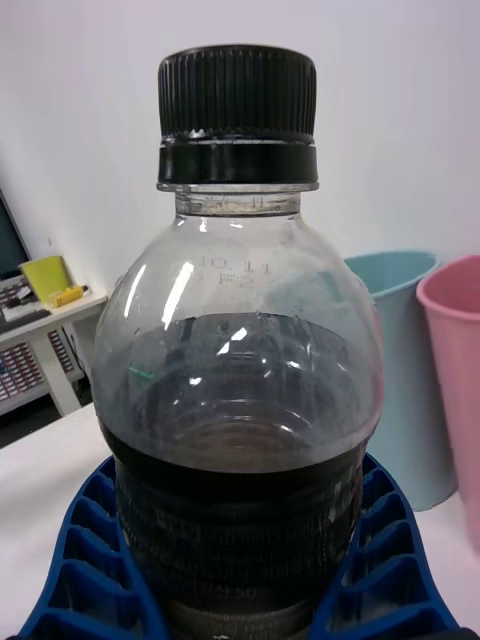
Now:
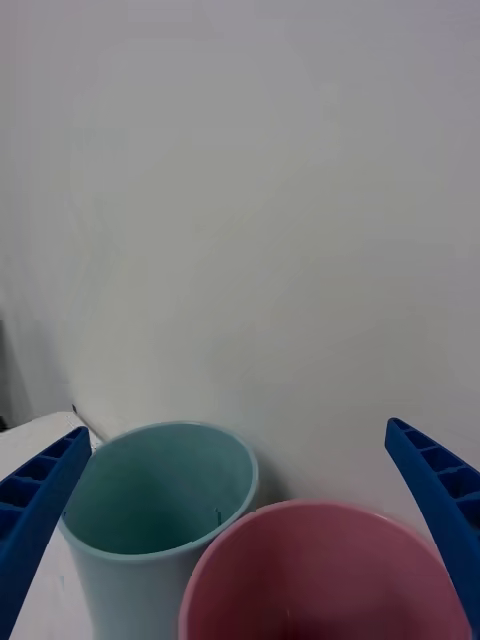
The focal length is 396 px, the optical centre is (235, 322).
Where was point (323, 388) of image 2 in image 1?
out of view
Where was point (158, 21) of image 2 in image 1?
out of view
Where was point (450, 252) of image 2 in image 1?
out of view
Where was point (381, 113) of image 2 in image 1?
out of view
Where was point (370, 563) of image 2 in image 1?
out of view
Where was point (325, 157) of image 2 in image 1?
out of view
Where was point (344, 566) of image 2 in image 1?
out of view
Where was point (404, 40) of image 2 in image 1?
out of view
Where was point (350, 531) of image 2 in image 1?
out of view
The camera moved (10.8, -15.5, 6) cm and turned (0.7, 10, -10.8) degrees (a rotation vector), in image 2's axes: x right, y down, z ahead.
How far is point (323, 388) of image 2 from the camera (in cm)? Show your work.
In image 1: out of view, so can't triangulate
Depth ≈ 30.6 cm
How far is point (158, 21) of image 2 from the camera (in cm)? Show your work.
In image 1: out of view, so can't triangulate
Depth ≈ 35.3 cm
